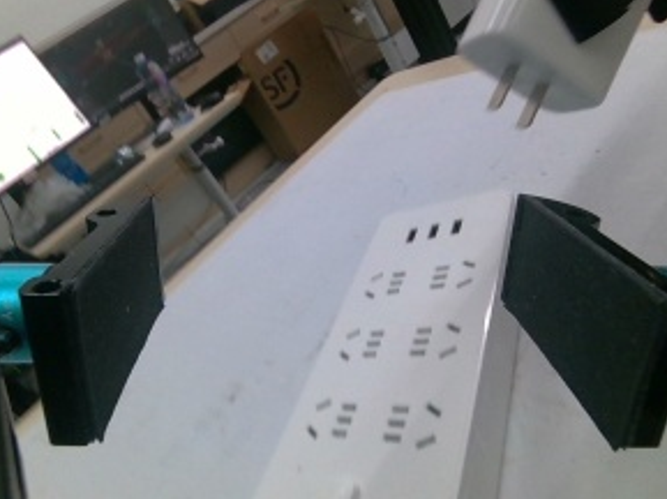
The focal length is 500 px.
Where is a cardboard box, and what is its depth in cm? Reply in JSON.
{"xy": [301, 100], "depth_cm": 272.7}
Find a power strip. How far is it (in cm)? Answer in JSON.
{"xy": [395, 433], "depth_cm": 19.4}
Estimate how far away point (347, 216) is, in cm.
43.3
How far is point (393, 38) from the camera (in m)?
2.337
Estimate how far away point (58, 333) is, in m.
0.069
